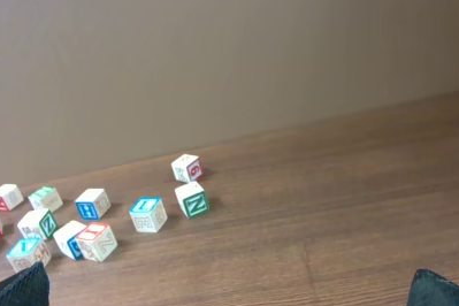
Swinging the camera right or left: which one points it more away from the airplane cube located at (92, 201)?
right
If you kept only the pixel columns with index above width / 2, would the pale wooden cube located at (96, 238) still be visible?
no
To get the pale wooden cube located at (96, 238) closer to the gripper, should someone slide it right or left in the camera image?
right
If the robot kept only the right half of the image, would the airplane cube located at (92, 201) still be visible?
no
